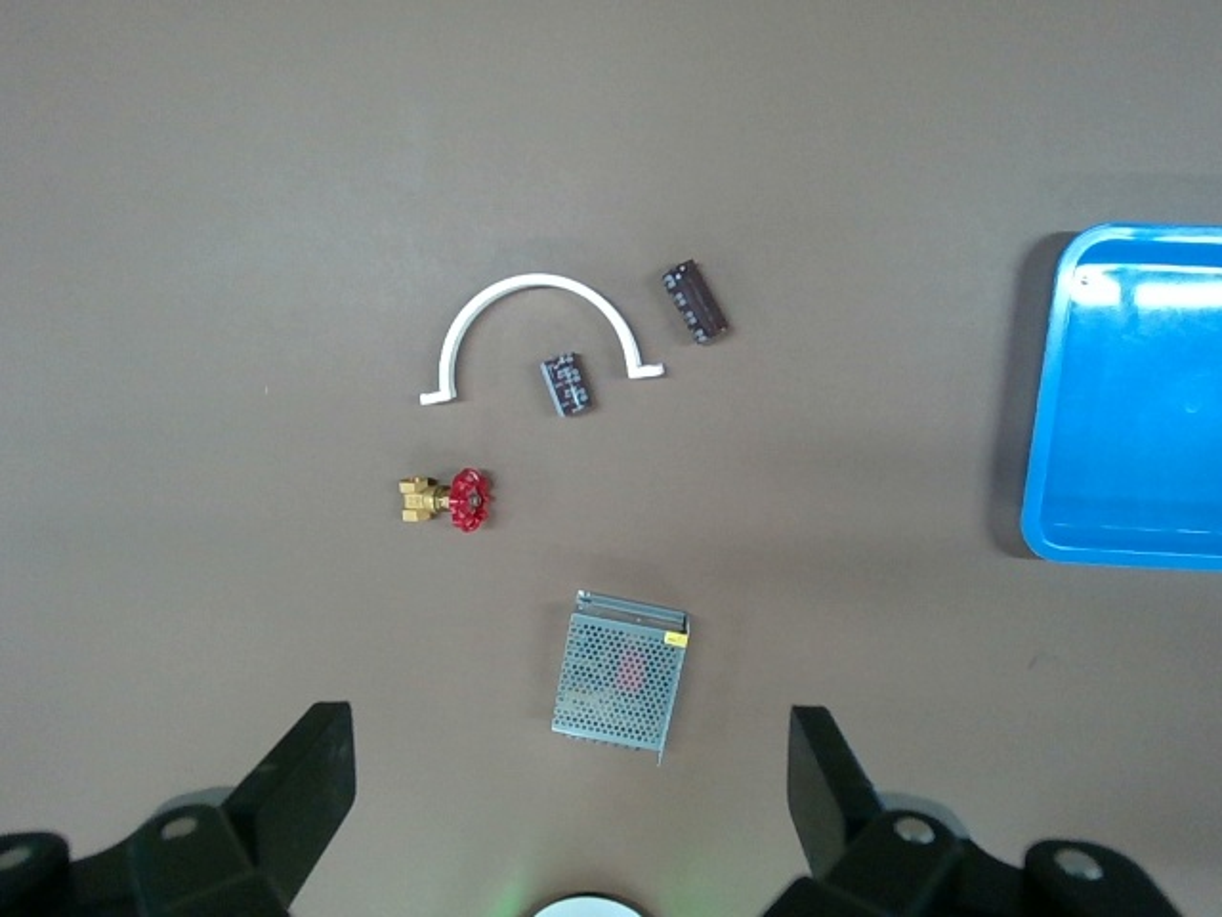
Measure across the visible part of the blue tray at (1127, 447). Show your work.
Real size ~ 26.3 cm
Edge pixels: (1121, 226), (1121, 564)
Size in pixels = 564 - 226 = 338 px
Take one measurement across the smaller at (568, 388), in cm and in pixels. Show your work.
Real size ~ 4.7 cm
Edge pixels: (558, 357), (577, 413)
Size in pixels = sqrt((577 - 558)**2 + (413 - 357)**2) = 59 px
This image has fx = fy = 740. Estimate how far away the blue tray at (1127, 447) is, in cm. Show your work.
Depth = focal length * real size / size in pixels = 740 * 26.3 / 338 = 57.6 cm
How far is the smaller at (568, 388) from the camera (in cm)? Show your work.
Depth = focal length * real size / size in pixels = 740 * 4.7 / 59 = 58.9 cm
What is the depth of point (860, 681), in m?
0.649
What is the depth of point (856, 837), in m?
0.109
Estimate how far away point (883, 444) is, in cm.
61.4
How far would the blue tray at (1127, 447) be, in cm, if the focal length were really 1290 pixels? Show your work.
Depth = focal length * real size / size in pixels = 1290 * 26.3 / 338 = 100.4 cm
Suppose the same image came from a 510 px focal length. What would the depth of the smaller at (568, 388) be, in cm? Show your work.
Depth = focal length * real size / size in pixels = 510 * 4.7 / 59 = 40.6 cm
